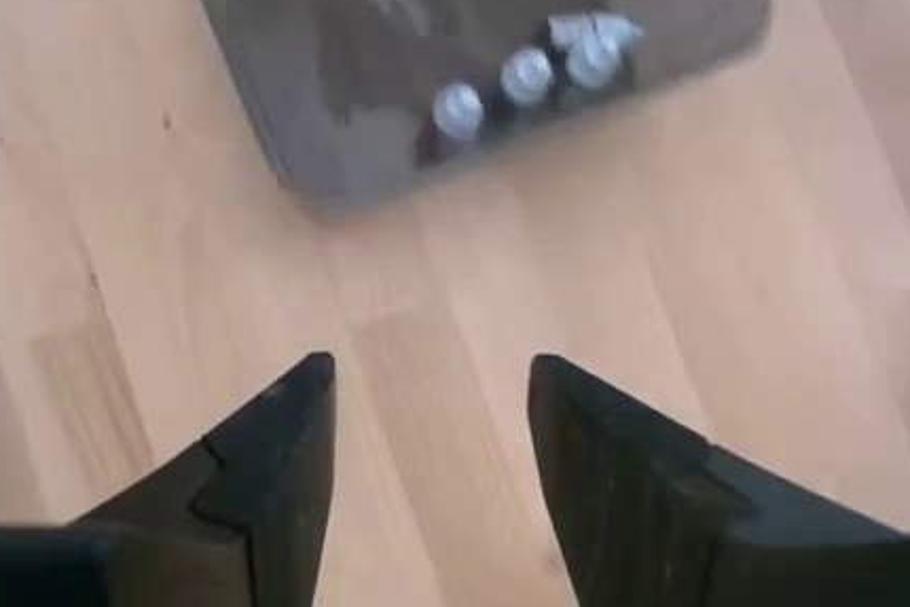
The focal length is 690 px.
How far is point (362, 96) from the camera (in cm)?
31.6
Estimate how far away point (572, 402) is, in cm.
9.3
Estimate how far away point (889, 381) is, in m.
0.323
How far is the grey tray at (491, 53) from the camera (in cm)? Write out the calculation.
Actual size: about 24.6 cm
Edge pixels: (225, 53), (733, 53)
Apparent size = 733 - 225 = 508 px
Distance from the camera = focal length * actual size / apparent size = 690 * 24.6 / 508 = 33.4 cm
